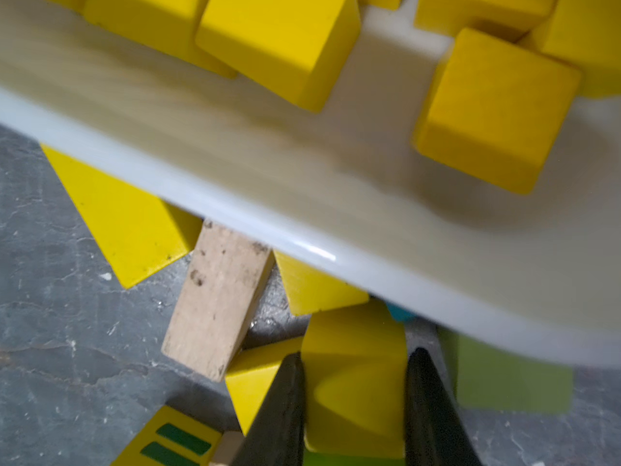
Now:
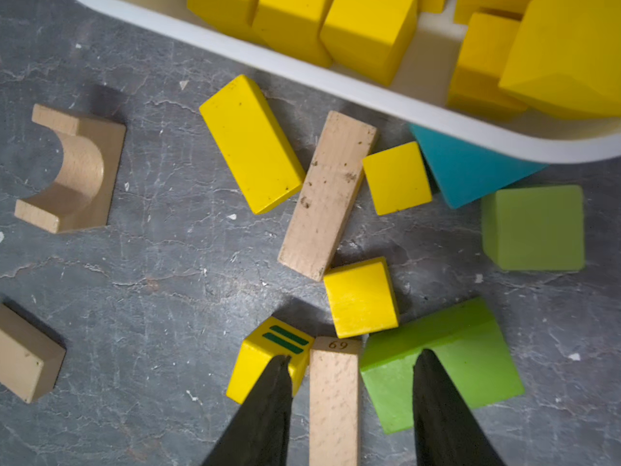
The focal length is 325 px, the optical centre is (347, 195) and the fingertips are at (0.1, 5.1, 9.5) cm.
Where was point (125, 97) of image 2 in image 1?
out of view
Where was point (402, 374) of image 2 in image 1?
out of view
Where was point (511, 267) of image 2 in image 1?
[472, 406]
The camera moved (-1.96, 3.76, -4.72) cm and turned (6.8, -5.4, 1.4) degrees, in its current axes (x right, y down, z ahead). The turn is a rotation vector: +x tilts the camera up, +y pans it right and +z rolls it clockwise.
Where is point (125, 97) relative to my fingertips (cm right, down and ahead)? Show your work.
Match in image 1: out of view, so can't triangulate
Estimated depth ≈ 19.4 cm
Right of the camera ≈ -13.3 cm
Down from the camera ≈ -5.5 cm
From the fingertips = (right, down, depth) − fingertips = (-13.3, -5.5, 19.4) − (0.1, 5.1, 9.5) = (-13.4, -10.6, 9.9) cm
If I closed now, would that point be between the fingertips? no
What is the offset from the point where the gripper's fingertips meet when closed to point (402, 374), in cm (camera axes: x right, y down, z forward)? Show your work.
Match in image 1: out of view, so can't triangulate
Estimated depth ≈ 13.8 cm
Right of the camera ≈ 2.3 cm
Down from the camera ≈ 7.1 cm
From the fingertips = (right, down, depth) − fingertips = (2.3, 7.1, 13.8) − (0.1, 5.1, 9.5) = (2.2, 2.0, 4.3) cm
If I closed now, would that point be between the fingertips? no
